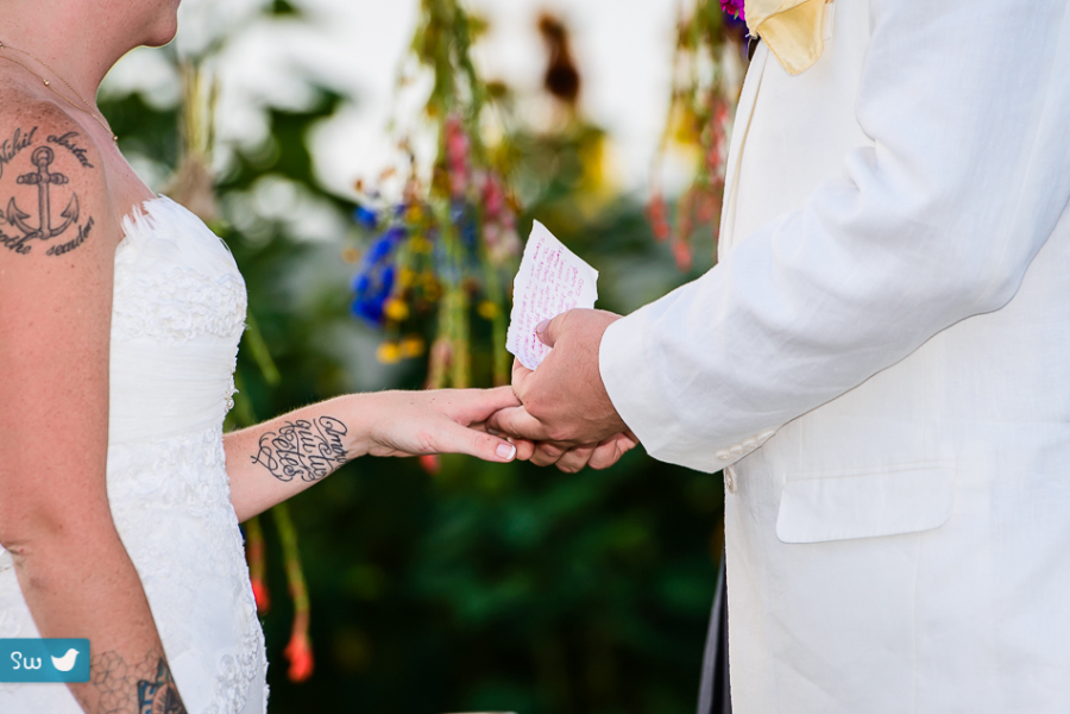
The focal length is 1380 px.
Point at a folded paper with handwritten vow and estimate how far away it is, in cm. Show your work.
Pixel: (546, 292)
Endpoints: (521, 363), (562, 244)
Apparent size = √((562 - 521)² + (363 - 244)²) = 126 px
Real size ≈ 10.5 cm
Depth = focal length × real size / apparent size = 1380 × 10.5 / 126 = 115.0 cm
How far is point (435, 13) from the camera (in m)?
1.361
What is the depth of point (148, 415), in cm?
105.0
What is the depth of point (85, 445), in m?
0.947
